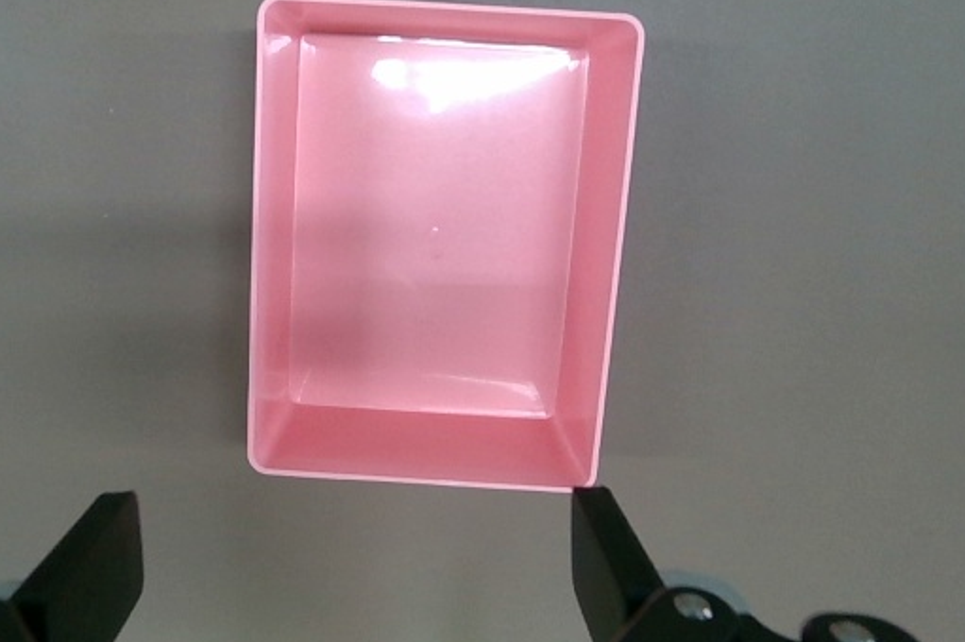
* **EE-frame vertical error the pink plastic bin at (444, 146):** 8 cm up.
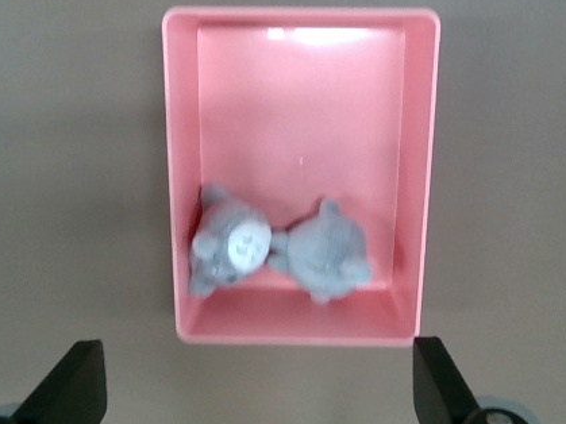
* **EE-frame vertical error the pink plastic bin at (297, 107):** 7 cm up.
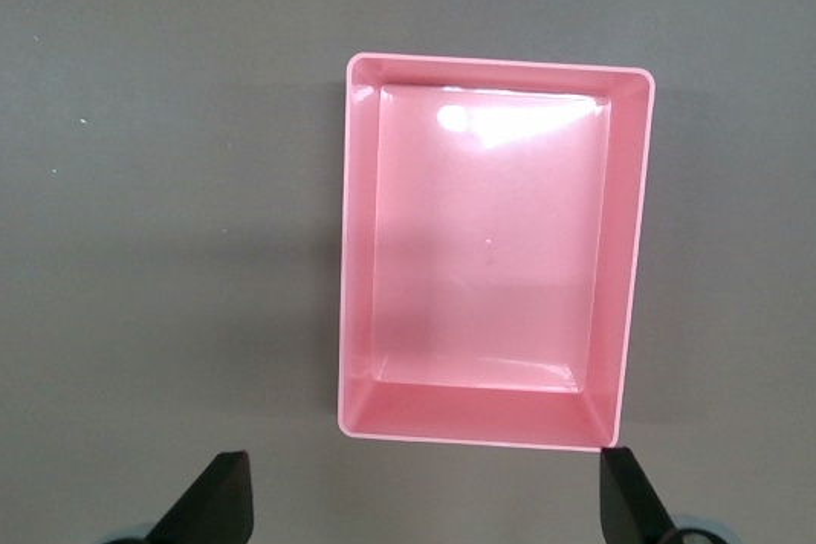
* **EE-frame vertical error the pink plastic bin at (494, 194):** 6 cm up.
